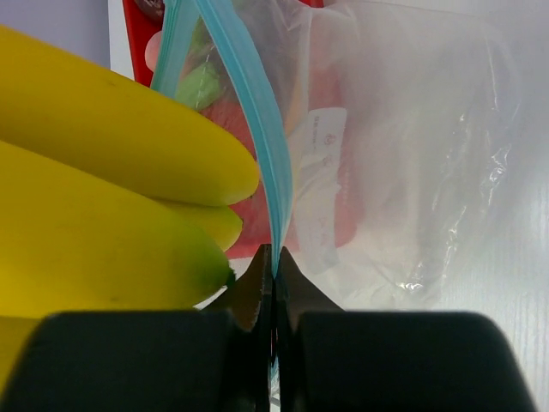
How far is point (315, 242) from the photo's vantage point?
35.5 centimetres

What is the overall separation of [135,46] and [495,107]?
45.7cm

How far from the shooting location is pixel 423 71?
0.324 metres

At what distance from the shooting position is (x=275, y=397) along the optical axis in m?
0.095

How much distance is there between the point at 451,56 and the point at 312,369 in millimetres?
353

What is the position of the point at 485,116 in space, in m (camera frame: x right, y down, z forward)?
(0.184, -0.083, 0.294)

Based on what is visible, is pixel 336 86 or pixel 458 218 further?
pixel 336 86

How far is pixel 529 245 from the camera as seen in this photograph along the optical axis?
0.282 metres

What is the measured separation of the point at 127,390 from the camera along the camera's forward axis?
0.098 ft

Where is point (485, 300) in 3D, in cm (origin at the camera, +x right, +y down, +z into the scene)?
(19.0, 8.3, 30.5)

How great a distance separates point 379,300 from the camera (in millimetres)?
355

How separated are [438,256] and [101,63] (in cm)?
72.9

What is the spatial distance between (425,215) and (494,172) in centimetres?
7.1

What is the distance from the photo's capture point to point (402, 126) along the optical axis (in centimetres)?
34.1

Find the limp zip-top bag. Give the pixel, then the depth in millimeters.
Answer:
(412, 154), 339 millimeters

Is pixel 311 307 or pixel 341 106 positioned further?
pixel 341 106

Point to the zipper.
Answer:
(258,129)

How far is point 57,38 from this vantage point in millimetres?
632

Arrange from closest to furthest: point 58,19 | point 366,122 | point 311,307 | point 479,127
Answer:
point 311,307 → point 479,127 → point 366,122 → point 58,19
